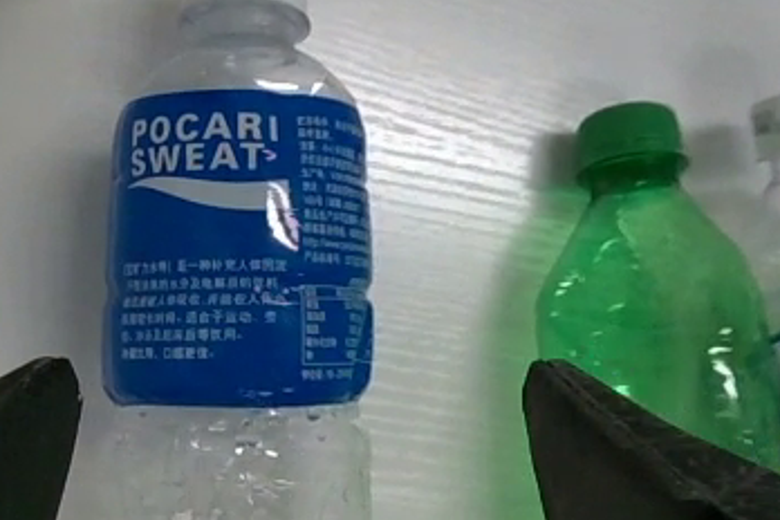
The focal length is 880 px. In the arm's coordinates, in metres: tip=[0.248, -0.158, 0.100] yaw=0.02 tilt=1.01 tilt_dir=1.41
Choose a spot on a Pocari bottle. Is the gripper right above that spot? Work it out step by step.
Pocari bottle: pixel (238, 314)
Spot straight below the gripper: (259, 375)
Error right in the image ≈ -0.004 m
Error up in the image ≈ 0.013 m
Image right, in the arm's axes = (cos(yaw), sin(yaw)) = (cos(0.02), sin(0.02)) = (1.000, 0.020)
Image up, in the arm's axes = (-sin(yaw), cos(yaw)) = (-0.020, 1.000)
Move = error right × image right + error up × image up = -0.004 × (1.000, 0.020) + 0.013 × (-0.020, 1.000) = (-0.004, 0.013) m
New position = tip + move = (0.248, -0.158) + (-0.004, 0.013) = (0.244, -0.145) m
Length of the move = √((-0.004)² + 0.013²) = 0.014 m
Lined up (within 0.02 m)? 0.014 < 0.02, so yes
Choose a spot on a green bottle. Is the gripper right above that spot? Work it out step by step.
Green bottle: pixel (651, 303)
Spot straight below the gripper: (259, 375)
Error right in the image ≈ 0.112 m
Error up in the image ≈ 0.018 m
Image right, in the arm's axes = (cos(yaw), sin(yaw)) = (cos(0.02), sin(0.02)) = (1.000, 0.020)
Image up, in the arm's axes = (-sin(yaw), cos(yaw)) = (-0.020, 1.000)
Move = error right × image right + error up × image up = 0.112 × (1.000, 0.020) + 0.018 × (-0.020, 1.000) = (0.112, 0.020) m
New position = tip + move = (0.248, -0.158) + (0.112, 0.020) = (0.360, -0.138) m
Length of the move = √(0.112² + 0.020²) = 0.114 m
Lined up (within 0.02 m)? 0.114 ≥ 0.02, so no
